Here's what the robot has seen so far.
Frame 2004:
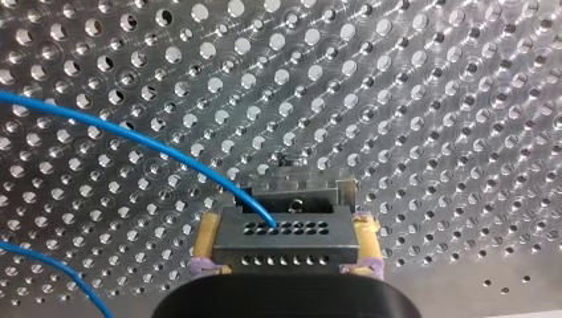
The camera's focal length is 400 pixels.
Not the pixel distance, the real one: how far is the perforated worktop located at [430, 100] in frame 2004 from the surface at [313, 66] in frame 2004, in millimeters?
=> Approximately 80 mm
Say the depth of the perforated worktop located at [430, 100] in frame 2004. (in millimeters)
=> Approximately 260 mm
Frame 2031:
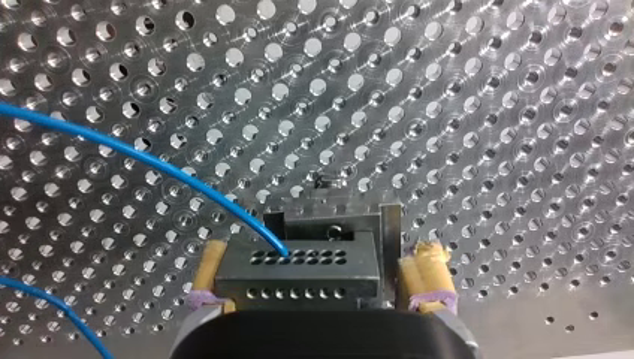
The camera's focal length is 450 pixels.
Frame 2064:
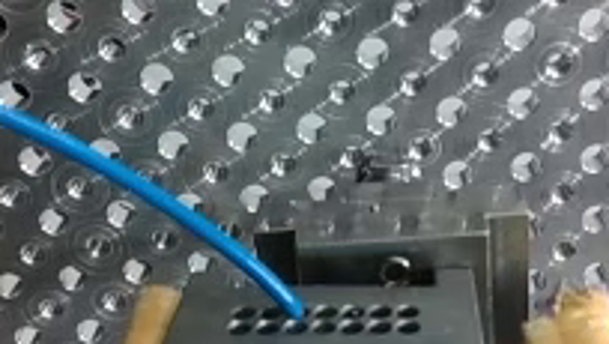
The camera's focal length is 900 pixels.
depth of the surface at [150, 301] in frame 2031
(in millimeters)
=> Approximately 316 mm
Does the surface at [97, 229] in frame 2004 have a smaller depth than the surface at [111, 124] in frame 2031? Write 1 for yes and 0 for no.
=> 0
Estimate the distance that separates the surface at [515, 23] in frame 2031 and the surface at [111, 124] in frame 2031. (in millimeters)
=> Approximately 227 mm
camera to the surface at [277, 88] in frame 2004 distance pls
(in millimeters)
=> Approximately 254 mm
